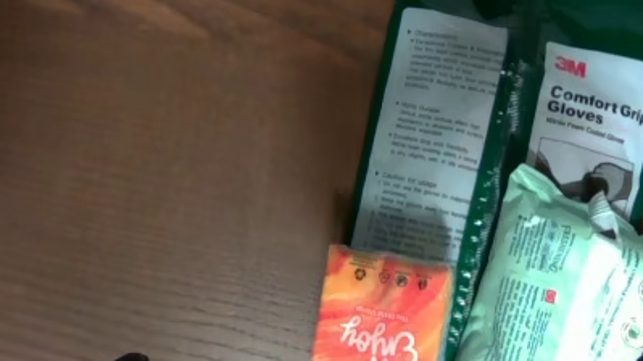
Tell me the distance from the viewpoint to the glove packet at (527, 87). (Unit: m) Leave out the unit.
0.234

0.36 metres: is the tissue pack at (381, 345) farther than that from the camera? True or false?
false

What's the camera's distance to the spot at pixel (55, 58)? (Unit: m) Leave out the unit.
0.265

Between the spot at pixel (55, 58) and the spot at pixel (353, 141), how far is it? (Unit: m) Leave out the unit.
0.146

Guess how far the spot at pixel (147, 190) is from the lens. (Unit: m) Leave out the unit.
0.256

